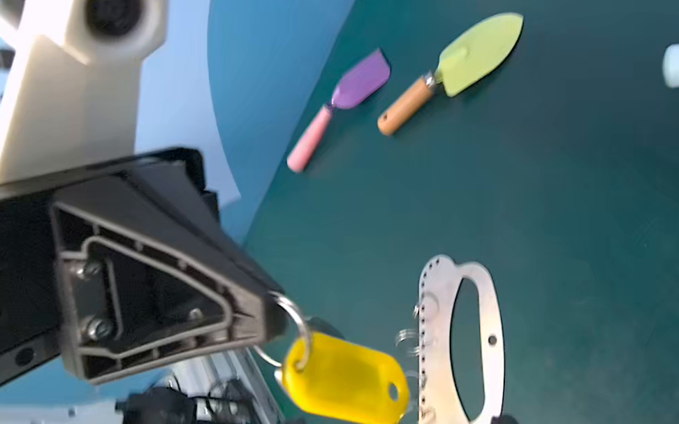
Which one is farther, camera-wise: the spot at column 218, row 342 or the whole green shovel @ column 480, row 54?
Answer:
whole green shovel @ column 480, row 54
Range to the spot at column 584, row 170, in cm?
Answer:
33.2
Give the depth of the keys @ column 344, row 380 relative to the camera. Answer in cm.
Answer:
14.6
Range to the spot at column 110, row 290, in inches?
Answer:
6.5
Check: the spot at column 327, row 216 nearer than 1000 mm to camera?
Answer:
yes
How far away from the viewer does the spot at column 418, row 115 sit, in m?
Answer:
0.518
